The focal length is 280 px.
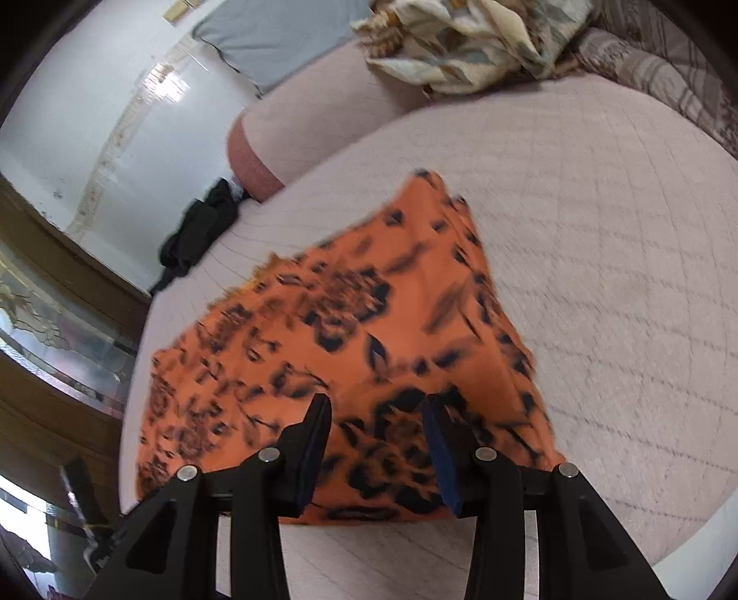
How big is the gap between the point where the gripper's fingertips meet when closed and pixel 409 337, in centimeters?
4.5

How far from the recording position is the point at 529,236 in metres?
0.172

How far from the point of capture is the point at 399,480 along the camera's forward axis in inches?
4.72

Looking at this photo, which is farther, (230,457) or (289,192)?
(289,192)

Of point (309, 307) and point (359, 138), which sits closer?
point (309, 307)

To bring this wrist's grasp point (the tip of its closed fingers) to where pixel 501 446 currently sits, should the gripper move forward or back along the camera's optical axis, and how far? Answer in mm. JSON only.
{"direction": "back", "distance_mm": 29}

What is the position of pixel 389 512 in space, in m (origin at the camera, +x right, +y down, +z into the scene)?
(0.008, 0.092, 0.115)

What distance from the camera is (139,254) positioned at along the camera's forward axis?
83.2cm

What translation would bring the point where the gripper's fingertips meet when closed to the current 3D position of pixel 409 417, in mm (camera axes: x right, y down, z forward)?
(16, 10, 5)

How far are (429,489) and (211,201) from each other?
66.1cm

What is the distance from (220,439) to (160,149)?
91.0 cm

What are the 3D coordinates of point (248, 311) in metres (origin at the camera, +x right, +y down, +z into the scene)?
(-0.137, -0.012, 0.287)

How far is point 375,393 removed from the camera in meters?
0.153

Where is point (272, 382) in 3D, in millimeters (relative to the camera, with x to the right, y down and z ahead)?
(-82, 48, 212)

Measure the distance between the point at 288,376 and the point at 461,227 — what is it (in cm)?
16.6

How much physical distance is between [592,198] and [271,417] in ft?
0.969

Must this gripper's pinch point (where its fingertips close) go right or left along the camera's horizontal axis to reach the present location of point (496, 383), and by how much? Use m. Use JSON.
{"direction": "right", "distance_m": 0.052}

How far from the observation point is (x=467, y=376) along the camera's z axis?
0.403 feet

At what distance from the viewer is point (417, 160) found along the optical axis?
0.947 ft

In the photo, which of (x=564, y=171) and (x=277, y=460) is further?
(x=564, y=171)

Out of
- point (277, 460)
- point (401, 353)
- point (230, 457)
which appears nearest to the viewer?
point (277, 460)

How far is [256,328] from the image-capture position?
10.37 inches

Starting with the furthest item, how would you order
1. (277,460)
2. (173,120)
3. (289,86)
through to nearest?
(173,120) > (289,86) > (277,460)

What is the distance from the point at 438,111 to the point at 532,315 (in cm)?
38.1

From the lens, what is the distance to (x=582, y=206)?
15.6cm

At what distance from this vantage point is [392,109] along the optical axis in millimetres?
404

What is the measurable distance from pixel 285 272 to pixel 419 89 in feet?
1.320
